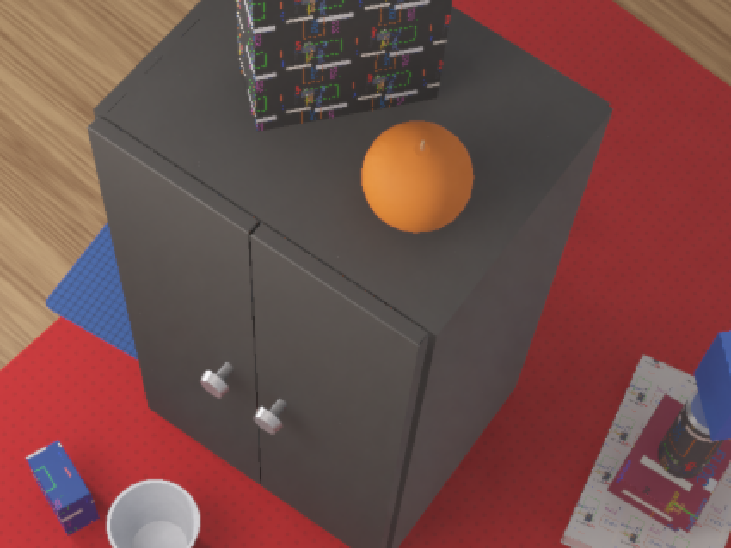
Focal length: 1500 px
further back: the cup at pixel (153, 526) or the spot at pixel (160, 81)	The cup at pixel (153, 526)
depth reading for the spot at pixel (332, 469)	1.4 meters
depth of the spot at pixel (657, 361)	1.7 meters
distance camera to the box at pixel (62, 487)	1.5 meters
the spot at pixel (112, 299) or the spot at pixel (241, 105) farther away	The spot at pixel (112, 299)
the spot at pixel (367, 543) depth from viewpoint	1.5 meters
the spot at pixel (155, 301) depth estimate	1.4 meters
